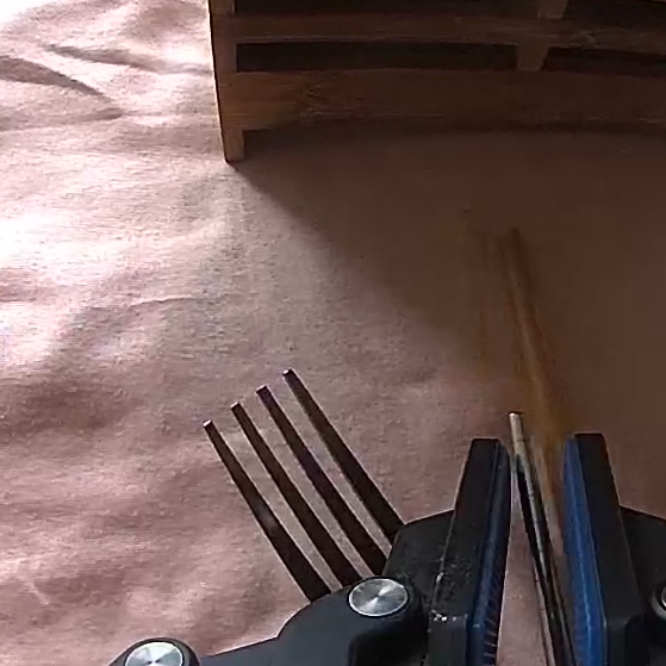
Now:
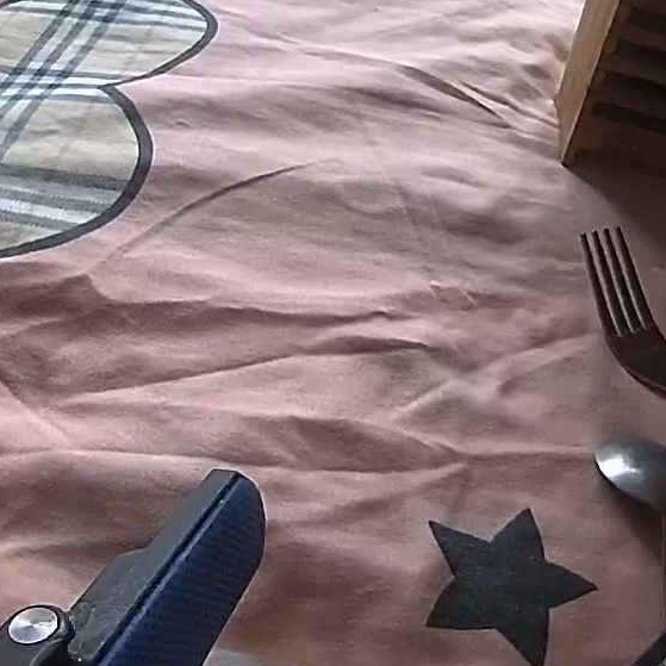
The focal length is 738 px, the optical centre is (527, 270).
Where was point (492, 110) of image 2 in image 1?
[93, 85]
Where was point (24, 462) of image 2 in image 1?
out of view
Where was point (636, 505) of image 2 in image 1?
out of view
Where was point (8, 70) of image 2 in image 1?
out of view
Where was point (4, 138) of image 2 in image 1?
out of view
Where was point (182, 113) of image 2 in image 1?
out of view
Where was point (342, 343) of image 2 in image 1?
out of view
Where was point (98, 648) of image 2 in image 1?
on the gripper
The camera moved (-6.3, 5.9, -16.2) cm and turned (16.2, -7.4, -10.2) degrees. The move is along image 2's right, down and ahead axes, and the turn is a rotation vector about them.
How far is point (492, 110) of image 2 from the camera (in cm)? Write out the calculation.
Same point in image 1: (93, 85)
Lens distortion: too large to triangulate
Depth ≈ 33.8 cm
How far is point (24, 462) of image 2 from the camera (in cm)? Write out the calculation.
Same point in image 1: out of view, so can't triangulate
Depth ≈ 15.6 cm
